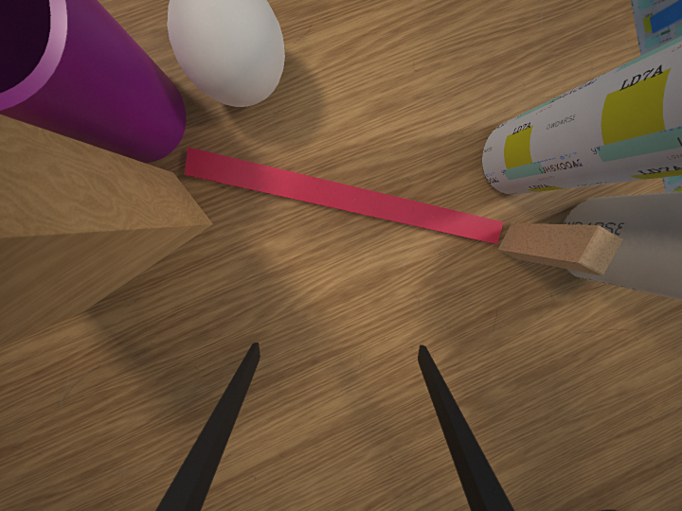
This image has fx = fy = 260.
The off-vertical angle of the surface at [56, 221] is 0°.
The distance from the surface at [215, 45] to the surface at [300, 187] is 8.2 centimetres.
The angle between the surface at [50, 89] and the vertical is 1°.
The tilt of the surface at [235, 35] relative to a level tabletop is 25°.
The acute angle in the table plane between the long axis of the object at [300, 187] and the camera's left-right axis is 12°.
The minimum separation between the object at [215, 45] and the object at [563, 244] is 19.1 centimetres.
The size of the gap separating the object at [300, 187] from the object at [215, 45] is 3.0 centimetres.
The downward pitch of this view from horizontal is 79°.
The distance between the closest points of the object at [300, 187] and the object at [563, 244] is 0.6 centimetres.
